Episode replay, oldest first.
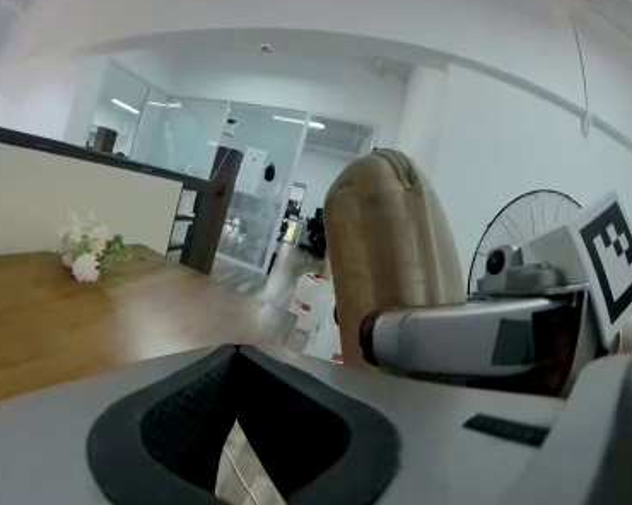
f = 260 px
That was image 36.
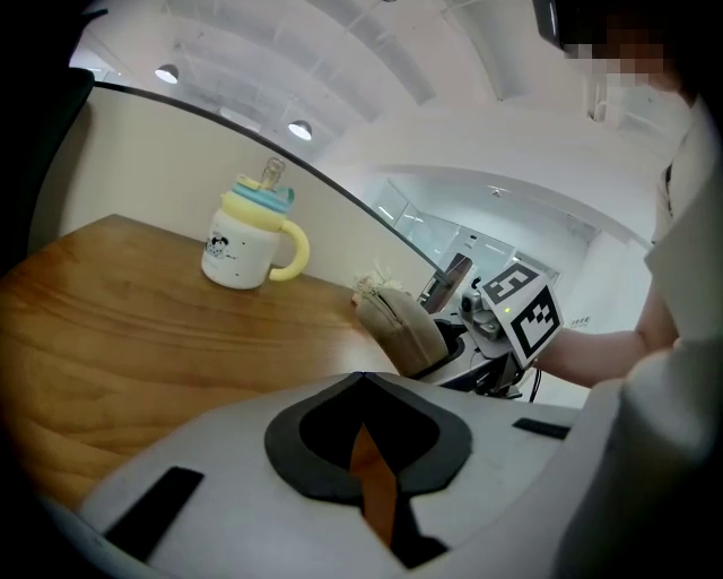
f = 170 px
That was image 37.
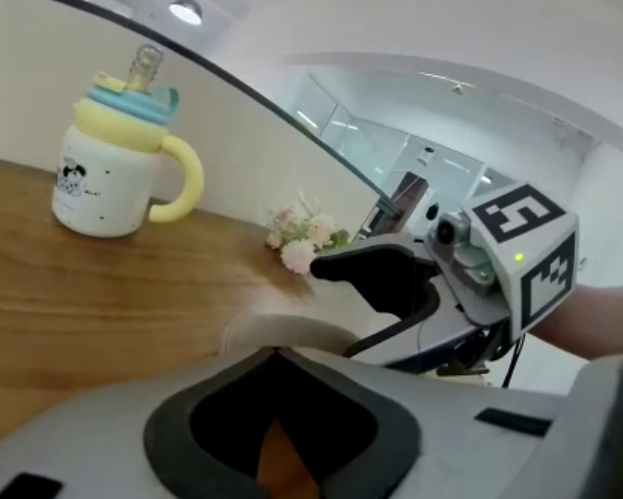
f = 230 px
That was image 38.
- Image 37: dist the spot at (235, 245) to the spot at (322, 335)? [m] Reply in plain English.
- Measured point to point, the spot at (235, 245) and the spot at (322, 335) are 0.2 meters apart.
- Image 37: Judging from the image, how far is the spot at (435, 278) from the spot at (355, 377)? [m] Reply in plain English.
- A straight line from the spot at (435, 278) to the spot at (355, 377) would be 1.3 meters long.
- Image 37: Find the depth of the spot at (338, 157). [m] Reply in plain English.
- The depth at the spot at (338, 157) is 3.5 meters.
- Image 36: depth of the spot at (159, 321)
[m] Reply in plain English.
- The depth at the spot at (159, 321) is 0.4 meters.
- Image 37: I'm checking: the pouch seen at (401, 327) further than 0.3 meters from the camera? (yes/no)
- no
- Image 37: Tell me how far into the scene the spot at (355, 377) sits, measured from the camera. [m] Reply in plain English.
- The distance between the lens and the spot at (355, 377) is 0.1 meters.
